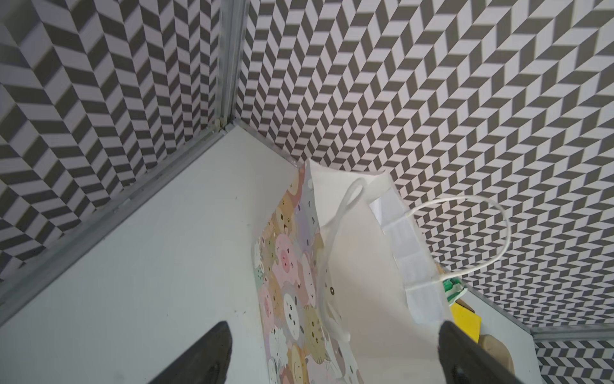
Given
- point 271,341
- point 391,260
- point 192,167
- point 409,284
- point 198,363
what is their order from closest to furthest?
point 198,363 → point 409,284 → point 391,260 → point 271,341 → point 192,167

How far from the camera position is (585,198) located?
412mm

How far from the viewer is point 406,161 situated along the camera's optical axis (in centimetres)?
47.5

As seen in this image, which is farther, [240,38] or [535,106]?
[240,38]

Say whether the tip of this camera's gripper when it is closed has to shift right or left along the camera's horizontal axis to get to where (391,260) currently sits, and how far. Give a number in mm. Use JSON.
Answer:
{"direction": "right", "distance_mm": 79}

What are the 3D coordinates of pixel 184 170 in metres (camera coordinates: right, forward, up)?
(-0.292, 0.426, 0.075)

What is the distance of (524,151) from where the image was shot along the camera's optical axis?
39.2cm

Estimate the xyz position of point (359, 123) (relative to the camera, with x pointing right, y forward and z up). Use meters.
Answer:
(0.063, 0.452, 0.172)

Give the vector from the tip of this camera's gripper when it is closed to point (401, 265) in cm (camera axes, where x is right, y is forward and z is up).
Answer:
(8.8, 17.1, -1.1)

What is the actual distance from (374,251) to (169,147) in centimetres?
46.4

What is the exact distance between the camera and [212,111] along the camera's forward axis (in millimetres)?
507

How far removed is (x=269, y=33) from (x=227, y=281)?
426mm

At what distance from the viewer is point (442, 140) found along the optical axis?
0.422m

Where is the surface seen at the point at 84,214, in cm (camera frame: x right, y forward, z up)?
(-40.1, 34.9, -0.5)

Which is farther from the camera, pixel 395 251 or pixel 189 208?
pixel 189 208

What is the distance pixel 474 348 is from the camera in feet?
0.233

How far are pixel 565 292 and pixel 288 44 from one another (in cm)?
90.1

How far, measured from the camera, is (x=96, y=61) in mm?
254

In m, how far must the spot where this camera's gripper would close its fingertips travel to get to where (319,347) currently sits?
0.133

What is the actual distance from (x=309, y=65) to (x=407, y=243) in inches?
13.96

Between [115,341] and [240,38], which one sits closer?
[115,341]

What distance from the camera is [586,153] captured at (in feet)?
1.189

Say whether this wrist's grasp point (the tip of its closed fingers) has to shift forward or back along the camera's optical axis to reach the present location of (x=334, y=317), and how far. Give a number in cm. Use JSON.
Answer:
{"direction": "forward", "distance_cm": 7.3}

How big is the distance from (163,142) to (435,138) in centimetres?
54.1

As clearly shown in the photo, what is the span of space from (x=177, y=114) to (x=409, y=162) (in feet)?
1.589

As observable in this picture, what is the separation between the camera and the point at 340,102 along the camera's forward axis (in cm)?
43.5

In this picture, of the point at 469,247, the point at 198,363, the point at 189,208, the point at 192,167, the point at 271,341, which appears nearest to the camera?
the point at 198,363
